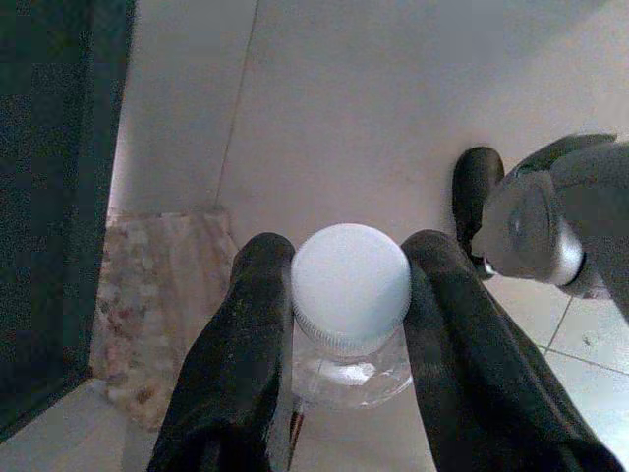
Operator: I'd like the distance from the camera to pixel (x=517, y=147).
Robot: ~55.4 cm
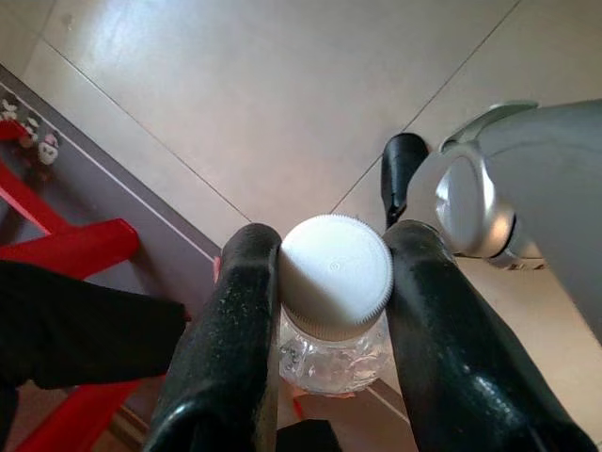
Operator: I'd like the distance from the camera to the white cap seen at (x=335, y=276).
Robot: ~8.4 cm
